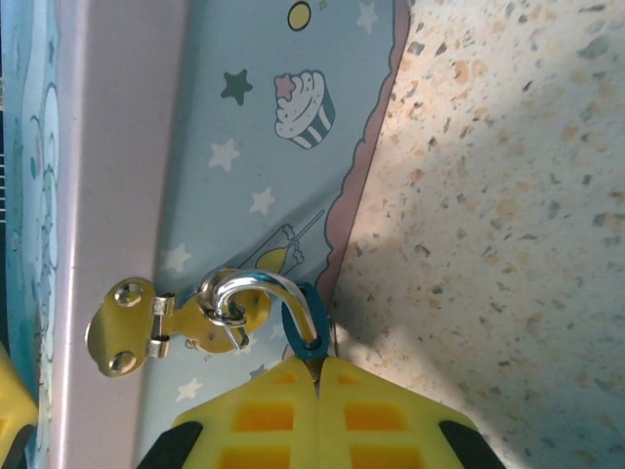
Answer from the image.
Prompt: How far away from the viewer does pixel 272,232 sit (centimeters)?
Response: Around 9.6 cm.

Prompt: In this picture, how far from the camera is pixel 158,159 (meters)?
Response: Around 0.072 m.

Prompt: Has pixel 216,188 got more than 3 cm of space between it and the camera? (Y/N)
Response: Y

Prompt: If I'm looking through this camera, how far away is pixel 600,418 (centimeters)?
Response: Around 7.1 cm.

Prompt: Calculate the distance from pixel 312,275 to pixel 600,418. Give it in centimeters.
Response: 7.2 cm or so.

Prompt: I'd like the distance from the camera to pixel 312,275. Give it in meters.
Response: That's 0.112 m.

